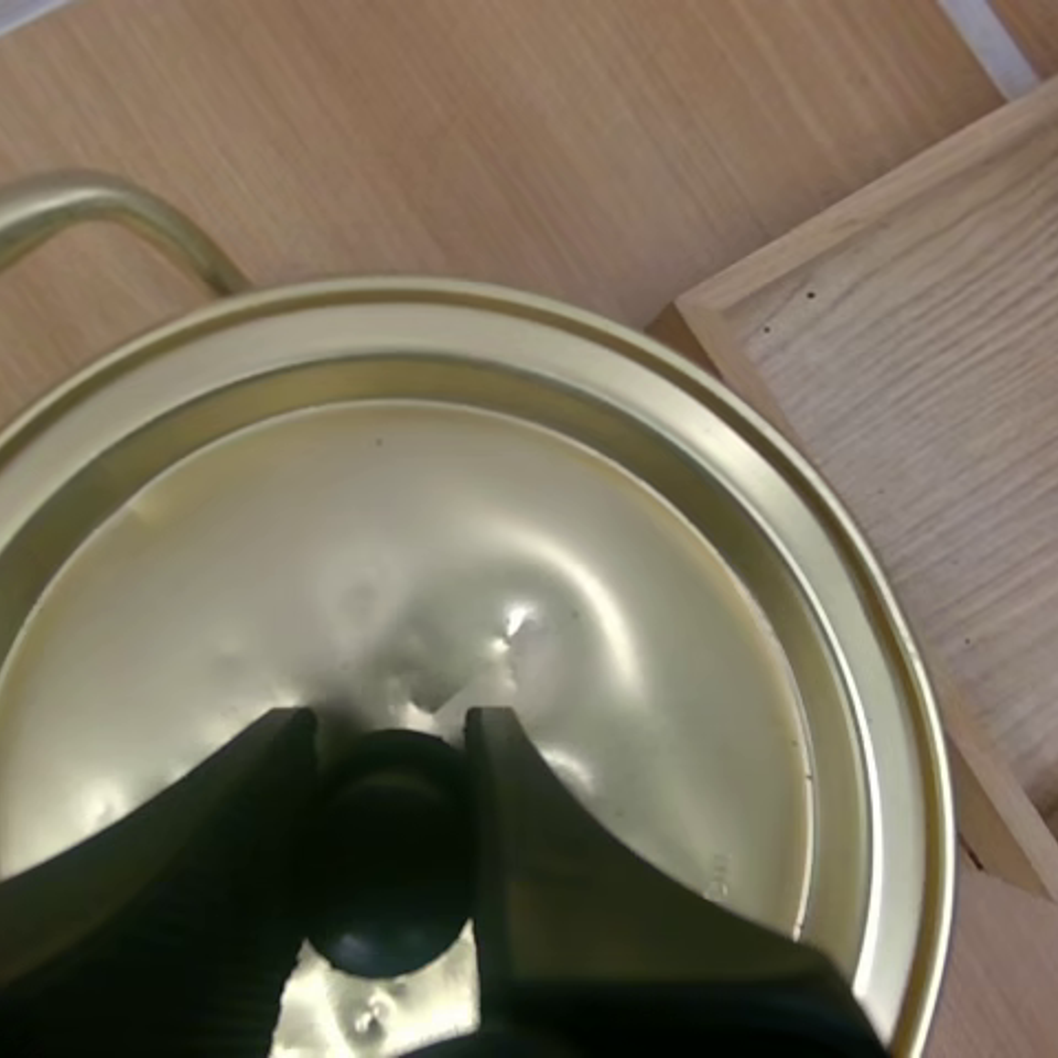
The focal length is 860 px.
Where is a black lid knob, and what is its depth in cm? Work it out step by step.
Location: (386, 849)
Edges: (350, 975), (436, 739)
Size in the image = sqrt((436 - 350)^2 + (975 - 739)^2) = 251 px
True size ≈ 3.3 cm
Distance from the camera = focal length * true size / size in the image = 860 * 3.3 / 251 = 11.3 cm
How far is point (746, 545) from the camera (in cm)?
14.1
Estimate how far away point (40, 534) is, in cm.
13.4
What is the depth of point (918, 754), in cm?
13.7
